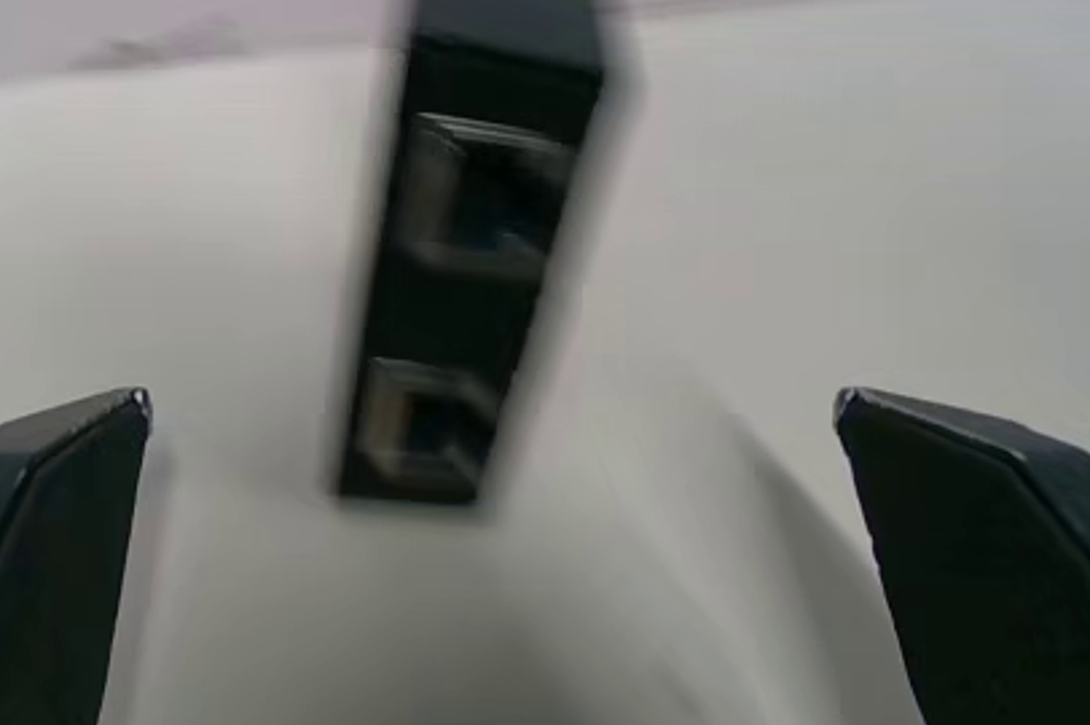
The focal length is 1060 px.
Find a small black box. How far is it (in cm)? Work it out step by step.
Pixel: (503, 60)
Endpoints: (388, 176), (563, 203)
Size in pixels = sqrt((563 - 388)^2 + (203 - 176)^2) = 177 px
Real size ≈ 1.4 cm
Distance = focal length * real size / size in pixels = 1060 * 1.4 / 177 = 8.4 cm
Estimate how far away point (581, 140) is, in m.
0.083
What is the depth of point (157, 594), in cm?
10.4
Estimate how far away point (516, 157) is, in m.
0.085
